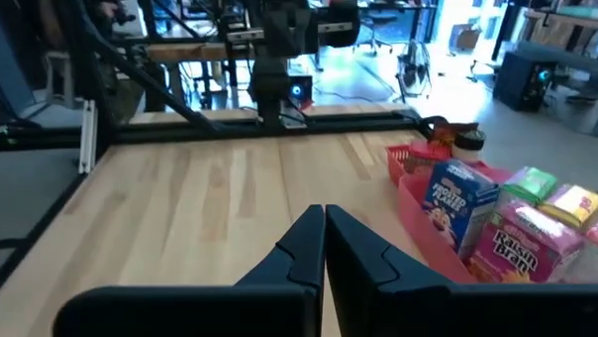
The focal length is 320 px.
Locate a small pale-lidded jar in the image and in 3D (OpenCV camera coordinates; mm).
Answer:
[468,140], at (276, -46, 521)

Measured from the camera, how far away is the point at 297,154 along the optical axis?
2.270 feet

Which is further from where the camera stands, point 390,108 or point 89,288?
point 390,108

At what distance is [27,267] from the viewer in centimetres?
42.6

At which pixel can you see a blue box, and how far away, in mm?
(458,204), 391 mm

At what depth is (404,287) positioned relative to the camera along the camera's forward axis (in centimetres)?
5.6

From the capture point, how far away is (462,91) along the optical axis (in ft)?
11.60

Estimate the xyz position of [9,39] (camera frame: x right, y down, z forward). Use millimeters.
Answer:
(-2629, -1172, 2899)

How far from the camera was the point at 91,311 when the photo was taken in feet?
0.12

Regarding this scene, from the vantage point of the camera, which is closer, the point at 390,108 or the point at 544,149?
the point at 390,108

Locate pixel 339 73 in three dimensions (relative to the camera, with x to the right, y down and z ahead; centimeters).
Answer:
(47.4, -111.8, 380.2)

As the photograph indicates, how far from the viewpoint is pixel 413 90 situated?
3250mm

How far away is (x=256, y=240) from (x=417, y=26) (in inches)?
185.40

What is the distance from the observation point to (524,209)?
33.4 cm

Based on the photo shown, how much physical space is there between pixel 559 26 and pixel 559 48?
0.19m

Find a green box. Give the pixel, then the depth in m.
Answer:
[530, 183], 0.378 m

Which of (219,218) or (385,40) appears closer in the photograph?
(219,218)

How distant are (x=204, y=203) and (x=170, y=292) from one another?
533 millimetres

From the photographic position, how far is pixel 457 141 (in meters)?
0.53

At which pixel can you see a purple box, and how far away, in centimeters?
(514, 249), 33.5 centimeters

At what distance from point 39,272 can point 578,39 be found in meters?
3.96

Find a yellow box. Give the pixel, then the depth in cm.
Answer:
[574,200], 35.0 cm
